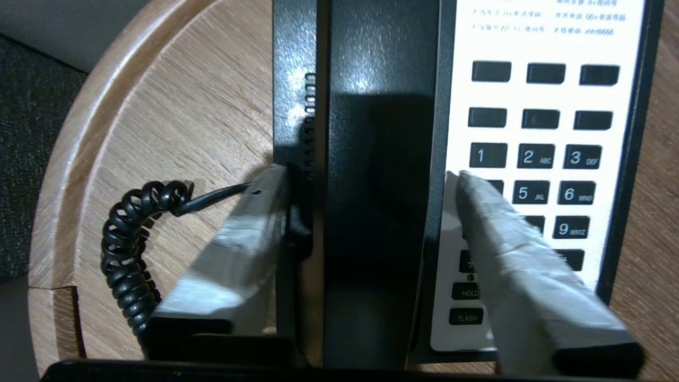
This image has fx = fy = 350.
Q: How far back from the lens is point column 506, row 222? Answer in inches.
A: Point column 506, row 222 sits about 3.3 inches away.
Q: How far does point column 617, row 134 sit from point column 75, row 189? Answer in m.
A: It's about 0.252 meters.
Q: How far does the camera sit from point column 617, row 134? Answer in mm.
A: That's 142 millimeters.
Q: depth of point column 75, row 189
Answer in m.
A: Around 0.174 meters.
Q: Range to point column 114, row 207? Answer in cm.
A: 16.4 centimeters.
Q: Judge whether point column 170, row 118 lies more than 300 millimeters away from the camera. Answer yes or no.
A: No
